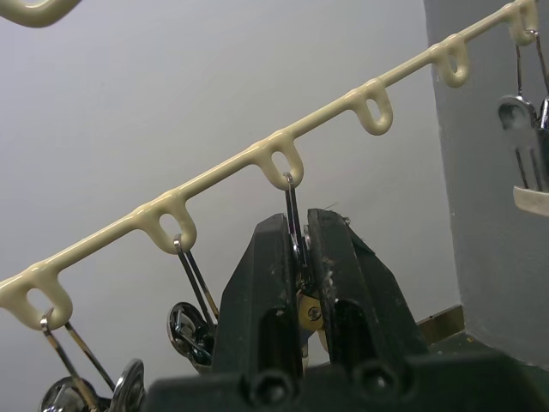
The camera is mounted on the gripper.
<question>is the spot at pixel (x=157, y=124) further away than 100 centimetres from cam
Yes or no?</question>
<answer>No.</answer>
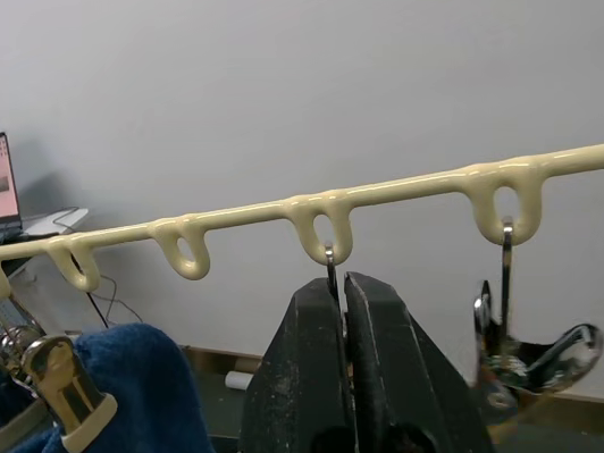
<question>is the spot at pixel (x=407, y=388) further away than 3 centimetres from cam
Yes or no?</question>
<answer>Yes.</answer>
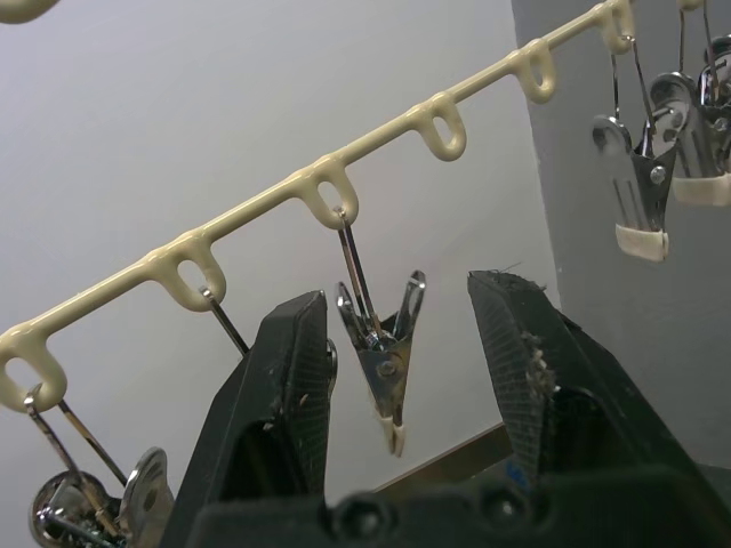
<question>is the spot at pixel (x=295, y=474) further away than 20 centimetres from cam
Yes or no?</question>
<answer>No.</answer>
